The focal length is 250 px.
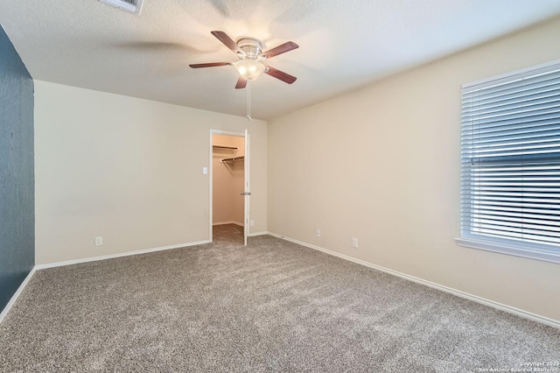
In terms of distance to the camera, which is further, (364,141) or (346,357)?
(364,141)

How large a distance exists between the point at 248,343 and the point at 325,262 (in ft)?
6.52

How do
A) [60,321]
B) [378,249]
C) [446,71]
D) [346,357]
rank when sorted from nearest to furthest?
[346,357] → [60,321] → [446,71] → [378,249]

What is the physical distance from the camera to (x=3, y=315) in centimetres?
209

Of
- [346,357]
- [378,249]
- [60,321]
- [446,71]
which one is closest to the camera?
[346,357]

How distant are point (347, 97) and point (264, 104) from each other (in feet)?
4.54

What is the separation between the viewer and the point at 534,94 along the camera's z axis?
210 centimetres

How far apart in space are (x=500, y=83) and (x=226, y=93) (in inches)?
124

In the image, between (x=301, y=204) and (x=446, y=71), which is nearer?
(x=446, y=71)

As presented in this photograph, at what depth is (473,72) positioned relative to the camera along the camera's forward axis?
2.42 metres

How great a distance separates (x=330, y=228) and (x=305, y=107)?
2132mm

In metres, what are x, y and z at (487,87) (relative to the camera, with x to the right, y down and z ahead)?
(1.95, -0.93, 2.33)

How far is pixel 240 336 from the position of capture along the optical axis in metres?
1.87

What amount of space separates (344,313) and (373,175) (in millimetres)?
1834

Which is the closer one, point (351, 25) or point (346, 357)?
point (346, 357)

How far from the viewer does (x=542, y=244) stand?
2080mm

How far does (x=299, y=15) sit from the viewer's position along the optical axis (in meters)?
1.95

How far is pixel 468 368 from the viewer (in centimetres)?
158

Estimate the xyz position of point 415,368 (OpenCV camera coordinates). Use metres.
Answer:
(0.86, 1.15, 1.57)

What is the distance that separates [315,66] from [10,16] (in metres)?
2.66

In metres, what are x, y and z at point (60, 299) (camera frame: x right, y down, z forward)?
(-2.14, 1.11, 2.42)

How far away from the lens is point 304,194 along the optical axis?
14.8 feet

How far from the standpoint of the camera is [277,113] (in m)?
4.79
